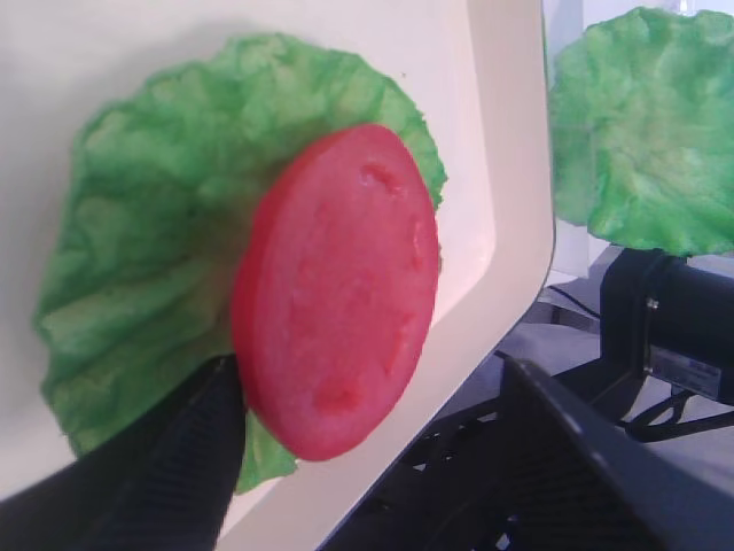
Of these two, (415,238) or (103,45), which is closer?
(103,45)

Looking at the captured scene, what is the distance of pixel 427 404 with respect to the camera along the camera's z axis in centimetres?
22.8

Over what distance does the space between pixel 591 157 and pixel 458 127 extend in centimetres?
6.7

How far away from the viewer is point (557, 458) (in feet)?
0.29

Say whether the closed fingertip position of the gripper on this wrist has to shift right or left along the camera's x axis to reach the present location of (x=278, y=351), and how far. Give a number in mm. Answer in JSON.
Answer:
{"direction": "left", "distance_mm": 19}

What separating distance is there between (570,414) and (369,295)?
5.7cm

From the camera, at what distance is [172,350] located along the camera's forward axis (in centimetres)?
13.1

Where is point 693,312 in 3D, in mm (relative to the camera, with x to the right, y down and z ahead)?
(244, 46, 426)

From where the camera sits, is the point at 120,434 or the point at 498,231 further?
the point at 498,231

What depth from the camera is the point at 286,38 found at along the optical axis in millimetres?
128

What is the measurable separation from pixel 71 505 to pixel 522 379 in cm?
7.4

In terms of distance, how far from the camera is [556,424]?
89 mm

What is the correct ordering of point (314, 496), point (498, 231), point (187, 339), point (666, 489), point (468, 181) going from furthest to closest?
point (498, 231), point (468, 181), point (314, 496), point (187, 339), point (666, 489)

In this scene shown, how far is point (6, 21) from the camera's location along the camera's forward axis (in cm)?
10.8

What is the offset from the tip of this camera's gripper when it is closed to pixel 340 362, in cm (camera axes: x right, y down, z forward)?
(-0.8, -0.2, 0.8)

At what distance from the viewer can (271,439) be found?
159 mm

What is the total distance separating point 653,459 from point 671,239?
23.6 cm

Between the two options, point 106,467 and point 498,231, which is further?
point 498,231

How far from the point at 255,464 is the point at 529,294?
155 millimetres

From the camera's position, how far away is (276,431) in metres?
0.12

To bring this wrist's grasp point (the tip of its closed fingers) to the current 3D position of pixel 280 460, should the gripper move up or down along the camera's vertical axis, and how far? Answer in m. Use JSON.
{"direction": "down", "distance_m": 0.032}

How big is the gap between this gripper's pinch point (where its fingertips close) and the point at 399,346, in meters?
0.03

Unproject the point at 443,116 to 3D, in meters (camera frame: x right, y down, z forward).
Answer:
(0.029, -0.052, 0.217)

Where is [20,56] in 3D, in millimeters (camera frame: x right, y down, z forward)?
(-68, -38, 111)

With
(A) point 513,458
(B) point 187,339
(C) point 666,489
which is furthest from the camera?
(B) point 187,339

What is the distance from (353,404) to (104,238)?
66 mm

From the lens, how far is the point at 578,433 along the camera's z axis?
0.09m
